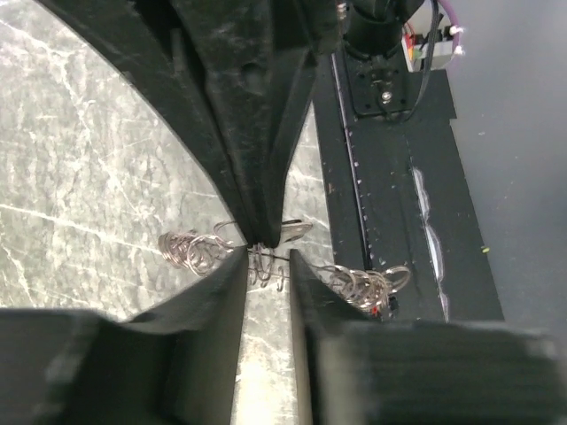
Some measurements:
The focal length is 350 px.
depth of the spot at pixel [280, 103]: 12.2 centimeters
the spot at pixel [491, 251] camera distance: 35.0 centimeters
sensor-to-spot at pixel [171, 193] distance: 39.8 centimeters
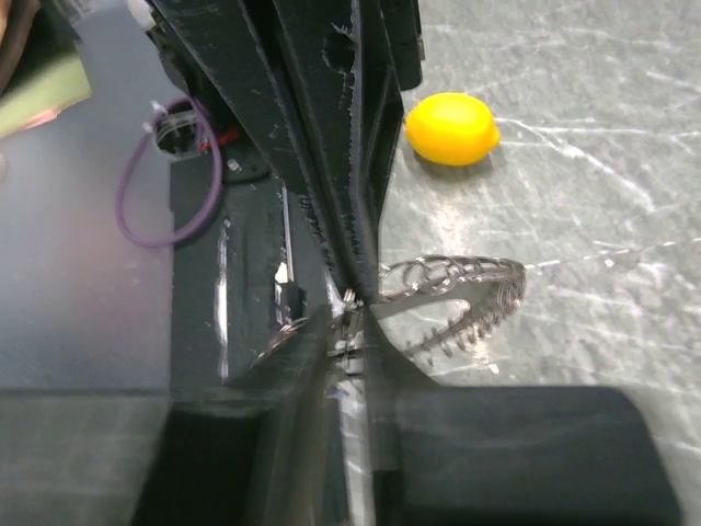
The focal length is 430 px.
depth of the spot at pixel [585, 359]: 35.3 centimeters
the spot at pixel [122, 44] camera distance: 58.7 centimeters
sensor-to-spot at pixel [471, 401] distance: 3.4 centimeters
